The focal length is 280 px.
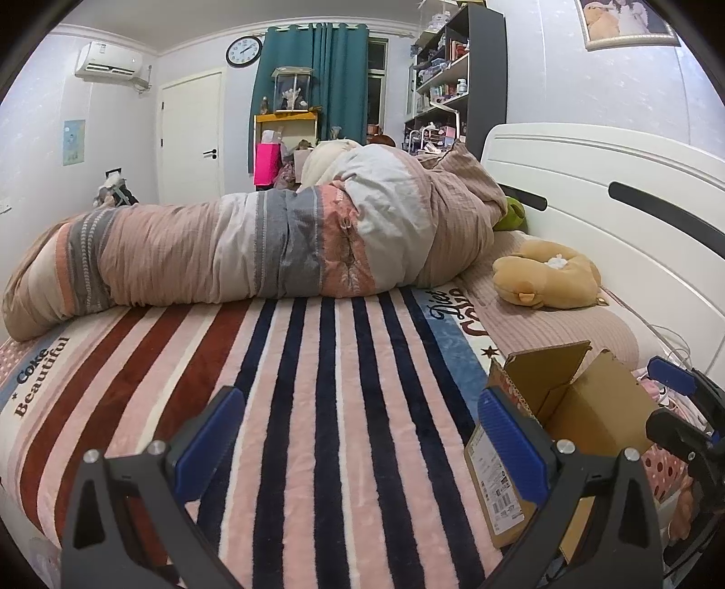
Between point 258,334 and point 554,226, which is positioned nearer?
point 258,334

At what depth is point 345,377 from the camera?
0.449 metres

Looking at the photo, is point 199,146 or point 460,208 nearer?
point 460,208

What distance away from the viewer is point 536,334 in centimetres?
44.1

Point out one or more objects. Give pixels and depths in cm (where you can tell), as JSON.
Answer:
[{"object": "striped blanket", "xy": [317, 407], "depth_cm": 38.7}, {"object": "tan plush toy", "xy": [543, 280], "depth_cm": 48.7}, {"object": "rolled quilt", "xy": [272, 244], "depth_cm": 56.4}, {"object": "white headboard", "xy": [611, 190]}]

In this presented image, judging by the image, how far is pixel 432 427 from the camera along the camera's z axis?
363 mm

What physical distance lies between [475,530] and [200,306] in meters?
0.692

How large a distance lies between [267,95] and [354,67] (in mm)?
927

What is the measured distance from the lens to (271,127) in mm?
2271

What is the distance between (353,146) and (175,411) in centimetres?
214.4

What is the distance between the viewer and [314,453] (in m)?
0.319

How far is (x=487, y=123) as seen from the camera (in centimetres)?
119.1

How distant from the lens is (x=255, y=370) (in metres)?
0.447

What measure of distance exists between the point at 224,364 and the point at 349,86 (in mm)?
2905

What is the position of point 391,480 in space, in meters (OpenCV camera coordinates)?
(0.036, 0.212, 0.290)

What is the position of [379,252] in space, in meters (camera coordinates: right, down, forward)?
(0.039, -0.119, 0.597)

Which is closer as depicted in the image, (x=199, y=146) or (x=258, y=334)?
(x=258, y=334)

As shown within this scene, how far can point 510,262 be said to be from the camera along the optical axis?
1.831 ft
